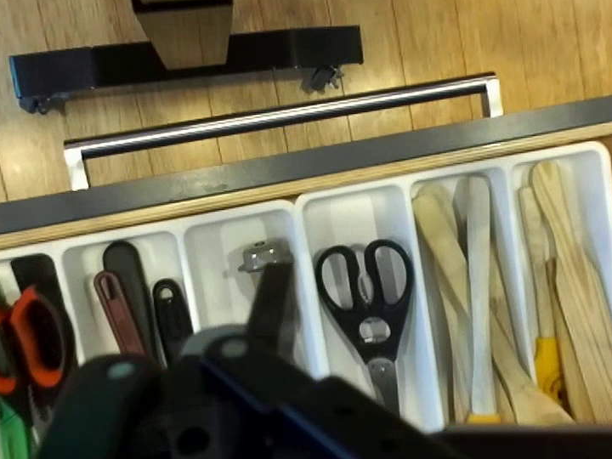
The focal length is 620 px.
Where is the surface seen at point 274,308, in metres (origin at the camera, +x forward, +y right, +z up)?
(0.135, -0.007, -0.017)

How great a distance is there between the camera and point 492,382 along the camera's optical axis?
571 millimetres

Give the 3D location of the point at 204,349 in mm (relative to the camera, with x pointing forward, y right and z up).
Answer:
(118, -19, -22)

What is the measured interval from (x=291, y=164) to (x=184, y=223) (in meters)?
0.099

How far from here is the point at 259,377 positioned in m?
0.109

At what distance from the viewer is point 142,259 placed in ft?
1.761

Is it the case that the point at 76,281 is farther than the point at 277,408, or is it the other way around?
the point at 76,281

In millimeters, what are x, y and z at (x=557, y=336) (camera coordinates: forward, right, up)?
(572, 235, -100)

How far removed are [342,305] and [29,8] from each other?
101.4 cm

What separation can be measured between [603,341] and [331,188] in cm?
28.6

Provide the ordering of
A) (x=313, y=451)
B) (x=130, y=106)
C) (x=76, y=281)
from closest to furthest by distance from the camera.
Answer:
(x=313, y=451) → (x=76, y=281) → (x=130, y=106)

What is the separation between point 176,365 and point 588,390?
0.533 metres

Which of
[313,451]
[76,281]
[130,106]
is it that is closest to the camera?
[313,451]

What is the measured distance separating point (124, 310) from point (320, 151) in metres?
0.203

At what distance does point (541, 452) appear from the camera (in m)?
0.091

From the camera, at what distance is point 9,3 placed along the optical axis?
1.238 meters

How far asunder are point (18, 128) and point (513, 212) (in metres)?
1.043

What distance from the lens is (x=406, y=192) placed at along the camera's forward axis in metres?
0.538

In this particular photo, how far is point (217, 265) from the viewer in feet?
1.802

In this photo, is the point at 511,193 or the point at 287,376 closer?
the point at 287,376

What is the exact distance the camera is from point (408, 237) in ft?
1.805

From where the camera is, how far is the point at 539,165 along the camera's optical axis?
55.7 cm

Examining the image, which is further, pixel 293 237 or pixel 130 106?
pixel 130 106
